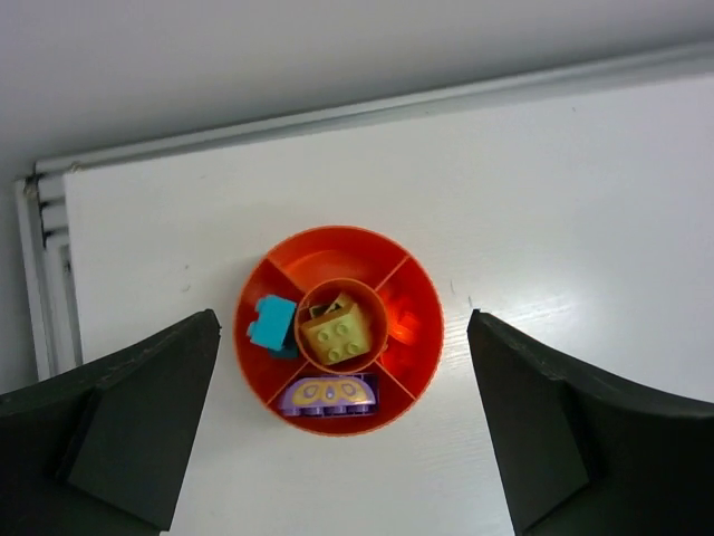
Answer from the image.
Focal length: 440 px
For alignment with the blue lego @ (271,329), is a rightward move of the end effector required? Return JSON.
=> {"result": false}
